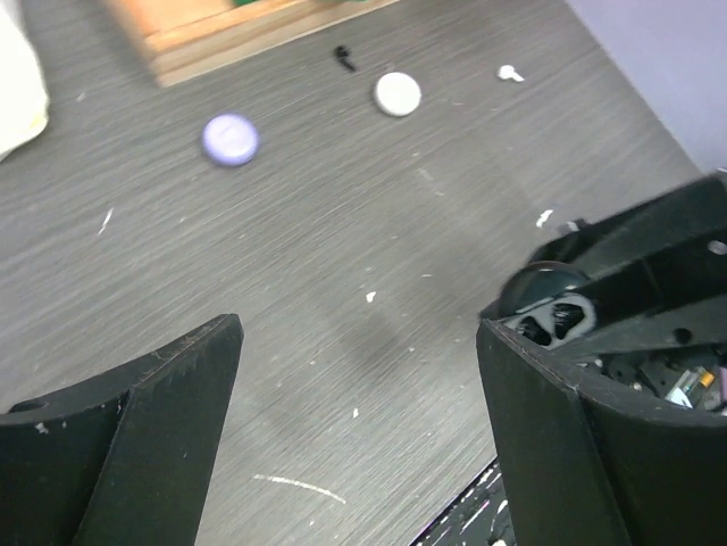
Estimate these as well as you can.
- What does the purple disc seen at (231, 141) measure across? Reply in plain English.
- Roughly 5.0 centimetres.
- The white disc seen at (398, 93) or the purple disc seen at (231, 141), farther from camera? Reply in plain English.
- The white disc is farther.
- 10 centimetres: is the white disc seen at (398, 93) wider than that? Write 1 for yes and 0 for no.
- 0
